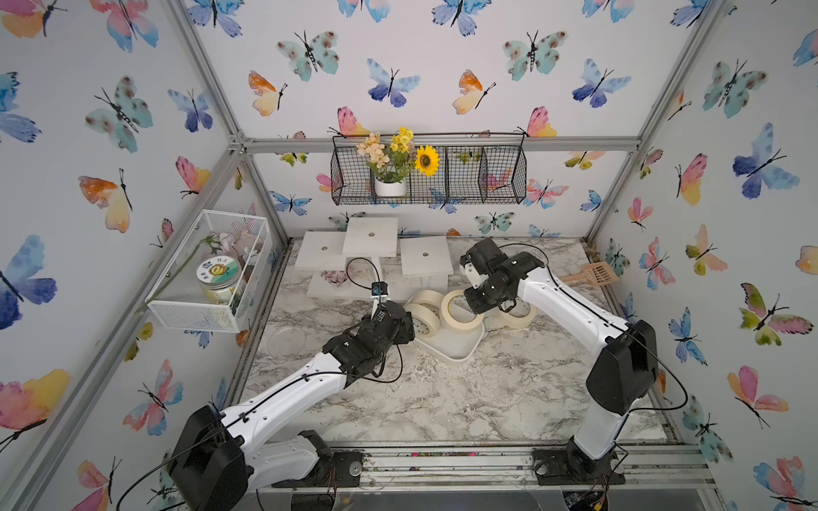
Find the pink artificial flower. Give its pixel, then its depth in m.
(336, 277), 0.988 m
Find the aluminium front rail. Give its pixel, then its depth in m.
(668, 467), 0.766 m
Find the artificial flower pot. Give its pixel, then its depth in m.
(390, 172), 0.944 m
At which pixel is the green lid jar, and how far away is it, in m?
(217, 276), 0.656 m
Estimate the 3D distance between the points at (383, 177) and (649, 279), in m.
0.845
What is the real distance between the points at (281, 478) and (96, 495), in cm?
30.8
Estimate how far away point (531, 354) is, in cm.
94.1
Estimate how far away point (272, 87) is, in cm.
85.1
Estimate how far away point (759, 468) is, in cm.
63.4
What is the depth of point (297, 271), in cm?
113.4
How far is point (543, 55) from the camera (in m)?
0.802
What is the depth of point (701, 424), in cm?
77.3
